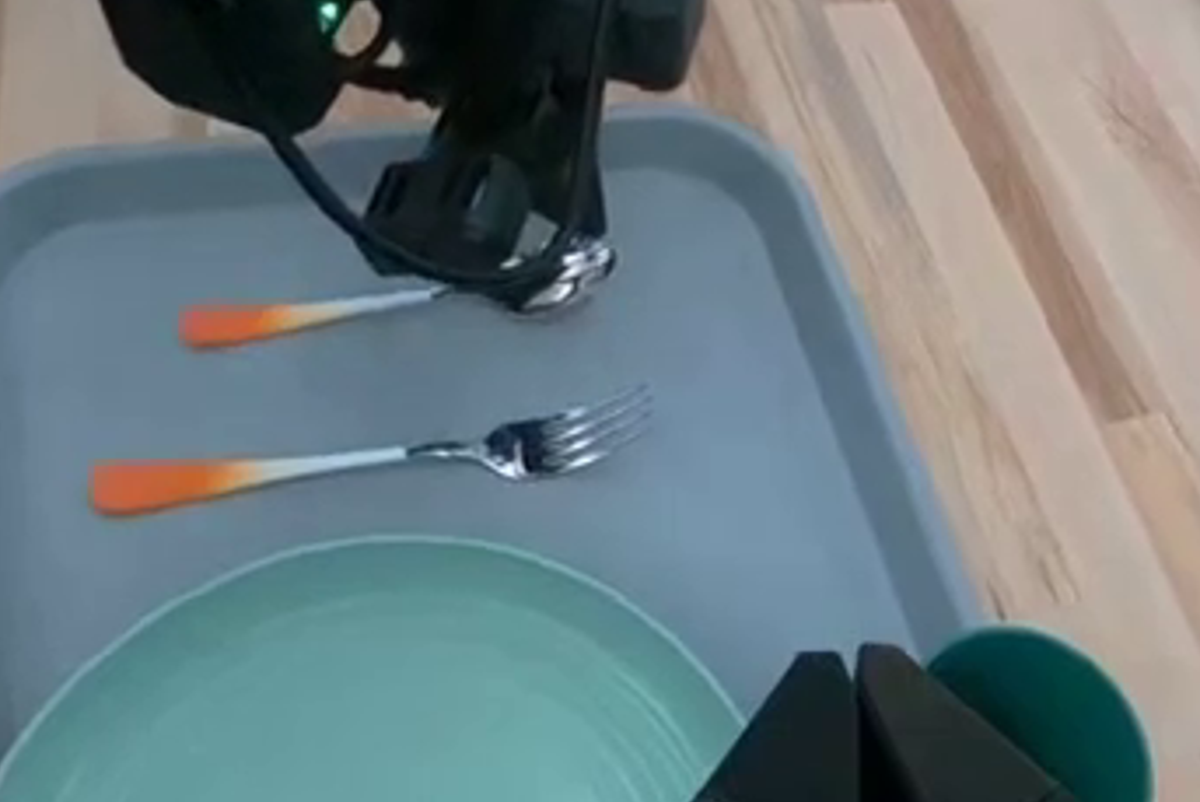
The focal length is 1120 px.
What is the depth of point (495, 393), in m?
0.467
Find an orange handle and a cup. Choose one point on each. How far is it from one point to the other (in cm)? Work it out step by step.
Orange handle: pixel (131, 485), depth ≈ 41.9 cm
Cup: pixel (1016, 674), depth ≈ 35.2 cm
Gap in the image plane ≈ 32.1 cm
Depth gap = 41.9 − 35.2 = 6.7 cm
Total distance = √(gap in the image plane² + depth gap²) = √(32.1² + 6.7²) = 32.8 cm
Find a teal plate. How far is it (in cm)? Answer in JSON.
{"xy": [397, 740], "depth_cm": 38.8}
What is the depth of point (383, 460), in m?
0.441
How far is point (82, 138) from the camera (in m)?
0.488
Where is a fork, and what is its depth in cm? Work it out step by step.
Pixel: (551, 446)
Edges: (92, 504), (647, 424)
Span in the image = √((647 − 92)² + (504 − 424)²) = 561 px
Actual span ≈ 21.4 cm
Distance from the camera = focal length × actual span ÷ span in the image = 1120 × 21.4 ÷ 561 = 42.7 cm
